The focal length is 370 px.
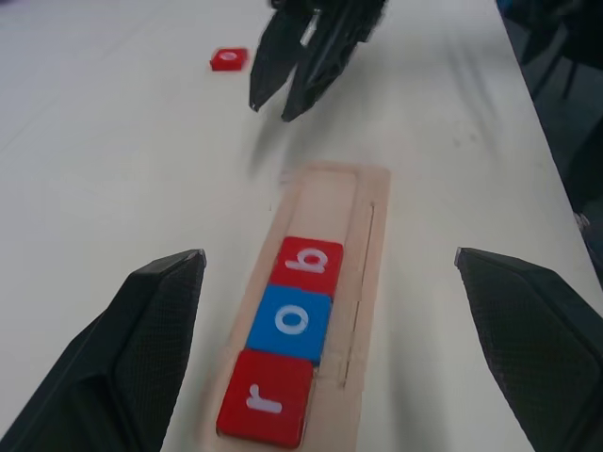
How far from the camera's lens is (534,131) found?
0.808 feet

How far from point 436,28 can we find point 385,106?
14.9 centimetres

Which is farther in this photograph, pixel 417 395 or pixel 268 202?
pixel 268 202

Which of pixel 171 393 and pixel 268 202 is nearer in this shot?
pixel 171 393

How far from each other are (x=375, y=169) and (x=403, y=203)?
0.030 metres

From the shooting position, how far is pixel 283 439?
0.119 m

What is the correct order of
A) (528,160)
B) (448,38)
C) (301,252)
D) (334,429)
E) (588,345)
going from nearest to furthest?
(588,345) → (334,429) → (301,252) → (528,160) → (448,38)

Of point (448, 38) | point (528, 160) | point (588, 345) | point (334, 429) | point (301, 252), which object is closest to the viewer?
point (588, 345)

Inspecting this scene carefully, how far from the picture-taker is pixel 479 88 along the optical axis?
28.5 cm

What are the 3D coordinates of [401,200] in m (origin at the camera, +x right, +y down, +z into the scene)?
(0.056, -0.016, 0.207)

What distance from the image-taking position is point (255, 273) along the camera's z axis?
0.174 m

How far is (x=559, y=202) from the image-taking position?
0.203m

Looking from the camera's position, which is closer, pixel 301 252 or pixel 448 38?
pixel 301 252

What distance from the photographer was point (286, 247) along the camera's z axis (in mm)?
171

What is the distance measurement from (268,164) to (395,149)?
8.3 centimetres

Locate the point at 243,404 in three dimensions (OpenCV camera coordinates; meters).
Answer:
(-0.020, 0.061, 0.127)

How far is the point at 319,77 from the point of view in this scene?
0.604 ft

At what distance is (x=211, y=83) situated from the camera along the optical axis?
317 millimetres

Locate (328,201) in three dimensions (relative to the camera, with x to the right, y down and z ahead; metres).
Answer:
(0.015, -0.015, 0.203)

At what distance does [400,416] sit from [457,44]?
325 millimetres

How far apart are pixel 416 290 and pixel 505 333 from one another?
3.54 inches

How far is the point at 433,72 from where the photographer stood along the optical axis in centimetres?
30.2

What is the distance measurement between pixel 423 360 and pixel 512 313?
79mm
